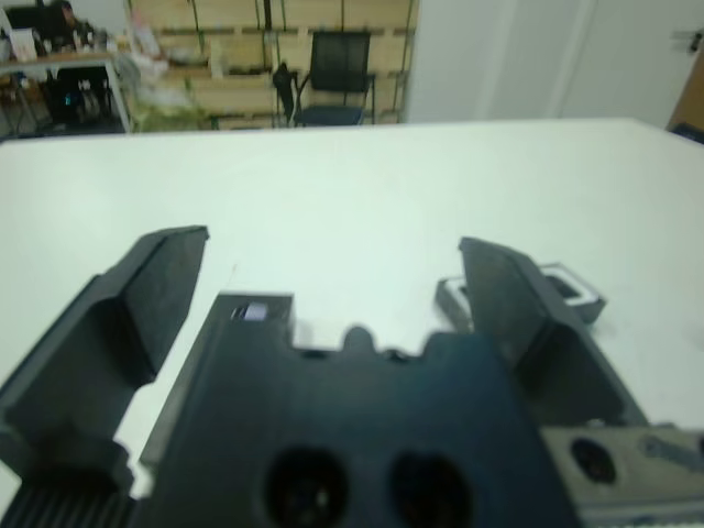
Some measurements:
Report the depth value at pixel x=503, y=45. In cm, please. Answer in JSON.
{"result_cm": 219.2}
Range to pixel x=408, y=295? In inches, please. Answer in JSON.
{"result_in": 10.3}
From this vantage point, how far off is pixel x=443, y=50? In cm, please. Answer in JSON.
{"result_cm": 222.2}
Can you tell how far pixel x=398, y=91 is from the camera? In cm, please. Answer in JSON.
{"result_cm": 239.4}
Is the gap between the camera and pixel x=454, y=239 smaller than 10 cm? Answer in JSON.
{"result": false}
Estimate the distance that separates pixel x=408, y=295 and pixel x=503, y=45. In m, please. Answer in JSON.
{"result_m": 2.697}
